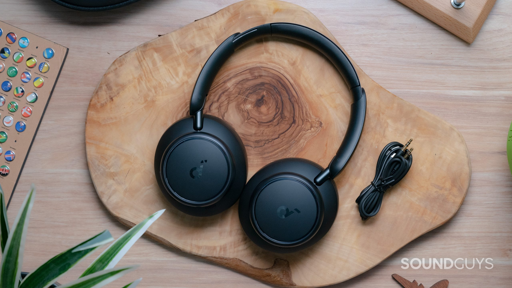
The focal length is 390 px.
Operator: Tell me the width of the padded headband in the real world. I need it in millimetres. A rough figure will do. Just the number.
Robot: 142
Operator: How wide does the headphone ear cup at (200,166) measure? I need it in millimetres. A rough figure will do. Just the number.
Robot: 76
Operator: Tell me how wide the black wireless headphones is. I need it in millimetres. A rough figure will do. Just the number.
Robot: 171
